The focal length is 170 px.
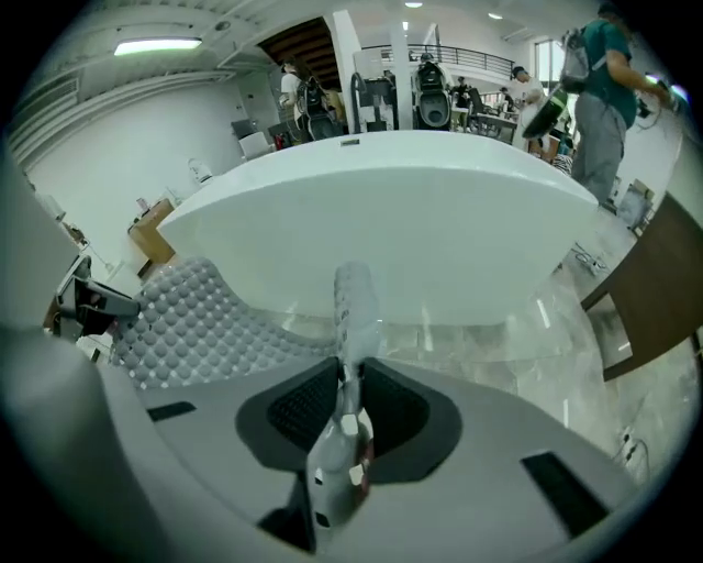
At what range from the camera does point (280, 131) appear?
2.19m

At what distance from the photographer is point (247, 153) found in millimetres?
2294

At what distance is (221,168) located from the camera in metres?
2.77

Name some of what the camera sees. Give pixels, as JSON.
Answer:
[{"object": "bumpy mat", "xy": [188, 319]}]
